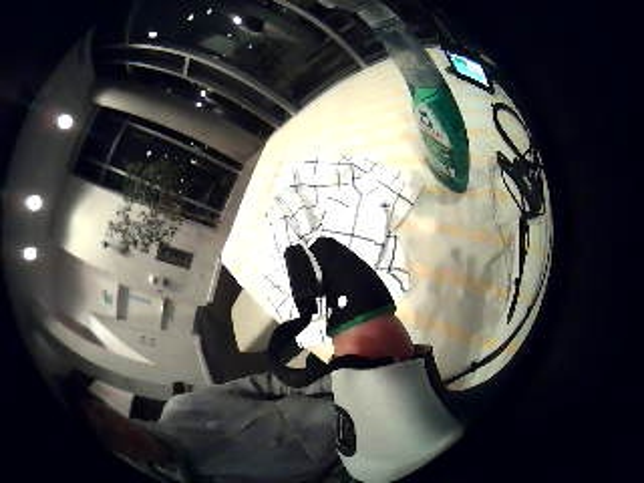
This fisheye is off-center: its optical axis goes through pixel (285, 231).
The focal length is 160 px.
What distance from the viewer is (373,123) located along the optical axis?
1.039 feet

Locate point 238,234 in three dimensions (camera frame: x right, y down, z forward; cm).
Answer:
(-25.3, 1.8, 81.8)

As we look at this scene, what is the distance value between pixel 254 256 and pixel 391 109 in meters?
0.639

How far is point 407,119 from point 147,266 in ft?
10.335

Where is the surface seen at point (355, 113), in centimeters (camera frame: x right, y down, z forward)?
(21.6, -36.6, 38.5)

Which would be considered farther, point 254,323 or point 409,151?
point 254,323

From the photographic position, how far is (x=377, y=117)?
310 millimetres

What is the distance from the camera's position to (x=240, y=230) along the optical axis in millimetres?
817

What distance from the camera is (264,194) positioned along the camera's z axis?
2.349 ft

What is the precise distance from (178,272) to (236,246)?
7.418ft

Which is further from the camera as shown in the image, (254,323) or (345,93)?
(254,323)

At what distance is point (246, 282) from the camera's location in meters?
0.575

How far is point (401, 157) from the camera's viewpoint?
0.239 m

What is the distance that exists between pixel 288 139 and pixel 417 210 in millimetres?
706

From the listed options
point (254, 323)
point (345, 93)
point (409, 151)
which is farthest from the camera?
point (254, 323)

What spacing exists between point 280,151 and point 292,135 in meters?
0.103

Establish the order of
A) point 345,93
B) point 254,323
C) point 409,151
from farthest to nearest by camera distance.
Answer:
point 254,323, point 345,93, point 409,151

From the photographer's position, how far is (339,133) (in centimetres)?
41.8

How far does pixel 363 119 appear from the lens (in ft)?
1.148

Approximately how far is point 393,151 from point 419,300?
0.913ft

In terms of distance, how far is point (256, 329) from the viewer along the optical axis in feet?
2.925

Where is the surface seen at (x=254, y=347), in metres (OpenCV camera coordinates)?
(-0.225, 0.843, 0.950)
